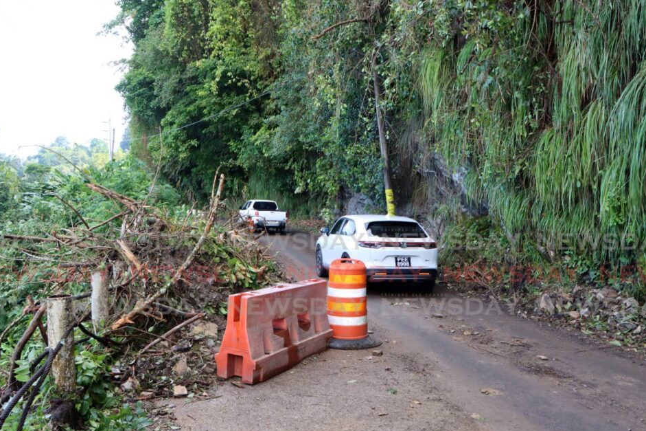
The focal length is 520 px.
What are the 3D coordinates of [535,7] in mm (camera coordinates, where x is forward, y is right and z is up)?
(8728, 3563, 3494)

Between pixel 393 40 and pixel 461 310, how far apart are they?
22.5ft

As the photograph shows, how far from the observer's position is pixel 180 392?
217 inches

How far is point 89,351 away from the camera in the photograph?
227 inches

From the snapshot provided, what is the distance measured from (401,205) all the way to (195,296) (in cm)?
1110

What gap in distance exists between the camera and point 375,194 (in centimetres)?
1787

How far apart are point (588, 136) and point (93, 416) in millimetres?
7570

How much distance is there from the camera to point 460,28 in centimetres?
1049

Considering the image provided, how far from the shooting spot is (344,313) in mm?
7288

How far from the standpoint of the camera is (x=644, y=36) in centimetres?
726

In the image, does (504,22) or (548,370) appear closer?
(548,370)

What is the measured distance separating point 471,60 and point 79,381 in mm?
8987

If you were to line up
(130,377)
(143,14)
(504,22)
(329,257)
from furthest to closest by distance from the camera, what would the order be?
(143,14)
(329,257)
(504,22)
(130,377)

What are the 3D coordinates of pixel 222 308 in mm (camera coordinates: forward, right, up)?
(7766, -1500, -1388)

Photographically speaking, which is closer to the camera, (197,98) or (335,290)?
(335,290)

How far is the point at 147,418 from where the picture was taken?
16.2 ft

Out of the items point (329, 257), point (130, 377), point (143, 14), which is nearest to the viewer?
point (130, 377)

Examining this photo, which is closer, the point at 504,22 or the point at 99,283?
the point at 99,283

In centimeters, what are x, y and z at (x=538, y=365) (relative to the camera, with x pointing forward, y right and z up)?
(659, 272, -189)

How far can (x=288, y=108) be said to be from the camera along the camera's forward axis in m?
22.7

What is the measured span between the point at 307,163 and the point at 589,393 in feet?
65.7

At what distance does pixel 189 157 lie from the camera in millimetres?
32728

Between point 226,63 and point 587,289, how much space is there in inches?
900
